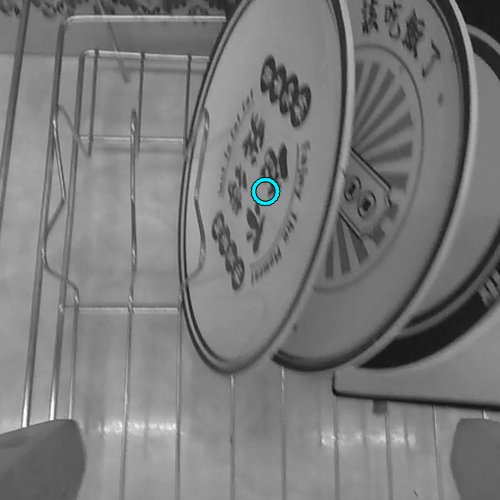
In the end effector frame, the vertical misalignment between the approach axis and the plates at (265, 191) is 0.8 inches up.
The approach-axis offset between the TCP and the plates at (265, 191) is 4.9 inches.
